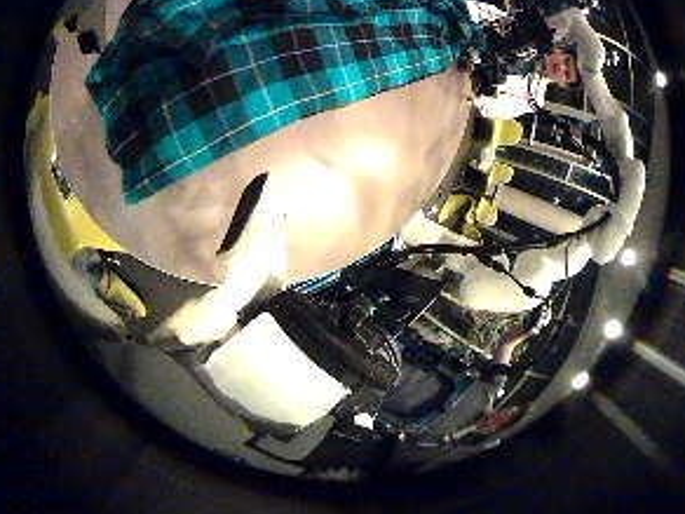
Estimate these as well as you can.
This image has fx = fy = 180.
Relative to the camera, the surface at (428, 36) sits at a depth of 10.2 cm.
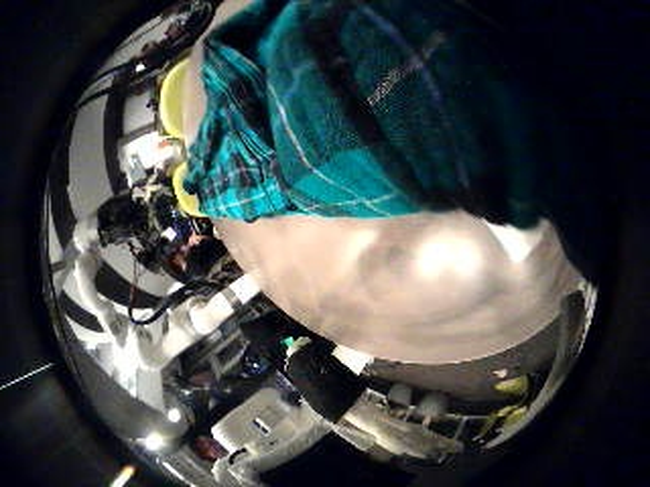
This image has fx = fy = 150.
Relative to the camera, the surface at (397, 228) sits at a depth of 10.5 cm.
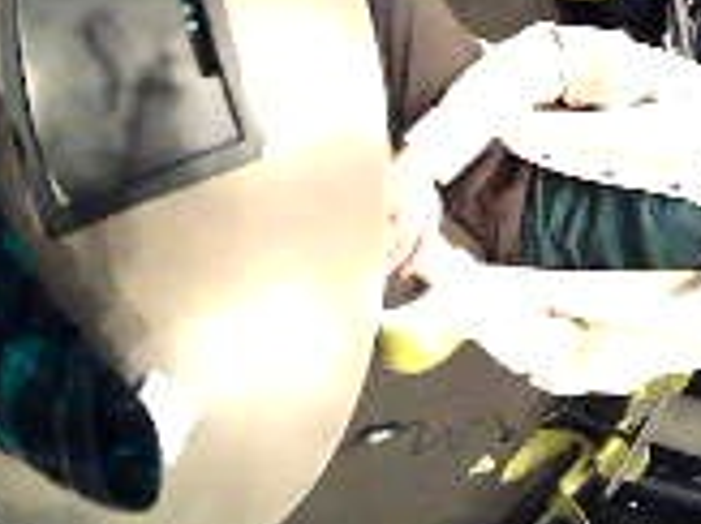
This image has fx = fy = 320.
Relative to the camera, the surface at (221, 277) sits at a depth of 19.2 cm.
